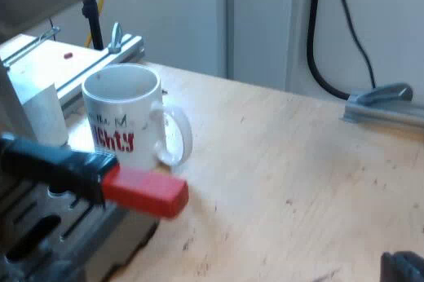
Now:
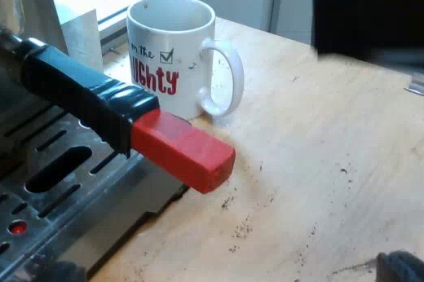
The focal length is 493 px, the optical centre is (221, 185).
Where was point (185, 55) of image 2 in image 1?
[137, 118]
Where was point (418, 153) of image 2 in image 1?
[353, 178]
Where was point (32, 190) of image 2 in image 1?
[11, 260]
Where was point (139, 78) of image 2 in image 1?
[99, 141]
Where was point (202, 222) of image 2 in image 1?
[167, 265]
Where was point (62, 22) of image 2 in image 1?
[24, 102]
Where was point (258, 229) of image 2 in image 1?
[216, 265]
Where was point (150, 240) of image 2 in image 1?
out of view
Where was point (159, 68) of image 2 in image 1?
[115, 132]
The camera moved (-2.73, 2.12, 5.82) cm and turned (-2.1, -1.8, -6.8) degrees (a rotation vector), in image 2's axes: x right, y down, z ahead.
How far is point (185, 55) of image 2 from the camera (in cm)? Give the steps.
Match in image 1: (137, 118)
Lens distortion: small
With the camera's turn undone = (137, 118) rotated by (2.1, 1.8, 6.8) degrees = (162, 91)
Parallax in y = 91 - 55 = 36 px
Pixels from centre = 91 - 185 = -94 px
Depth = (focal length · move down - pixels from centre · move ahead) / parallax = (493 · 2.12 - (-94) · 5.82) / 36 = (1045.16 - (-547.08)) / 36 = 1592.24 / 36 = 44.2 cm
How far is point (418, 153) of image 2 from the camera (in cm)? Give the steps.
Match in image 1: (353, 178)
Lens distortion: small
With the camera's turn undone = (353, 178) rotated by (2.1, 1.8, 6.8) degrees = (371, 177)
Parallax in x = 371 - 418 = -47 px
Pixels from centre = 371 - 221 = 150 px
Depth = (focal length · move right - pixels from centre · move ahead) / parallax = (493 · (-2.73) - 150 · 5.82) / (-47) = (-1345.89 - 873) / (-47) = -2218.89 / (-47) = 47.2 cm
